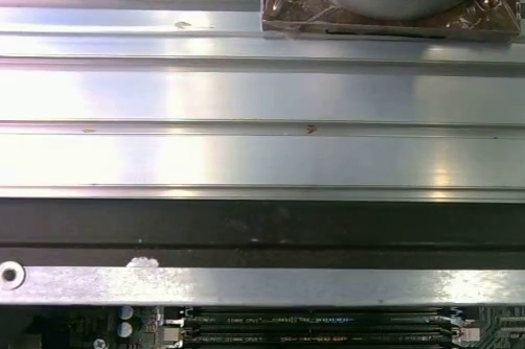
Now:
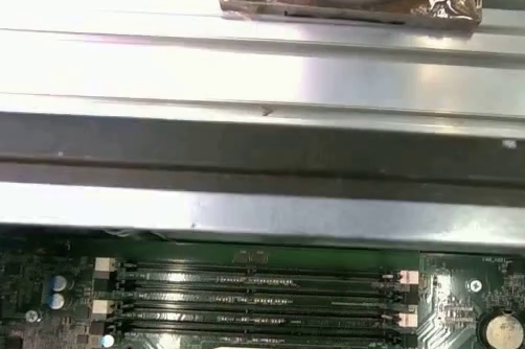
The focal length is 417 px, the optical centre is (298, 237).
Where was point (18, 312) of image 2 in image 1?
[85, 341]
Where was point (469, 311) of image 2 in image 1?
[523, 321]
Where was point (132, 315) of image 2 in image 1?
[198, 339]
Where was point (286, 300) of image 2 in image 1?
[347, 318]
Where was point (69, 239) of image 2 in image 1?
hidden
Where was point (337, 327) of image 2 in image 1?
[398, 342]
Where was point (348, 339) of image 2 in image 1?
out of view
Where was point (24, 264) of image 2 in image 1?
hidden
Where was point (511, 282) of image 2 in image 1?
out of view
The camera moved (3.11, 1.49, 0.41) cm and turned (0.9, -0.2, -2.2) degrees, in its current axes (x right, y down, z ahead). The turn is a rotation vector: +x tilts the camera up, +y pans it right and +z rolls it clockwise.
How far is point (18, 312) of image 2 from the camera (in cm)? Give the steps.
In image 1: (85, 341)
Lens distortion: small
Corrected for the turn = (85, 341) rotated by (-0.9, 0.2, 2.2) degrees = (82, 340)
Disparity in x = 82 − 18 = 64 px
Pixels from centre = 82 − 298 = -216 px
Depth = (focal length × move right − pixels from centre × move ahead) / disparity = (417 × 3.11 − (-216) × 0.41) / 64 = (1296.87 − (-88.56)) / 64 = 1385.43 / 64 = 21.6 cm
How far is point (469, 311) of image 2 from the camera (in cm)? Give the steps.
In image 1: (523, 321)
Lens distortion: small
Corrected for the turn = (523, 321) rotated by (-0.9, 0.2, 2.2) degrees = (522, 337)
Disparity in x = 522 − 469 = 53 px
Pixels from centre = 522 − 298 = 224 px
Depth = (focal length × move right − pixels from centre × move ahead) / disparity = (417 × 3.11 − 224 × 0.41) / 53 = (1296.87 − 91.84) / 53 = 1205.03 / 53 = 22.7 cm
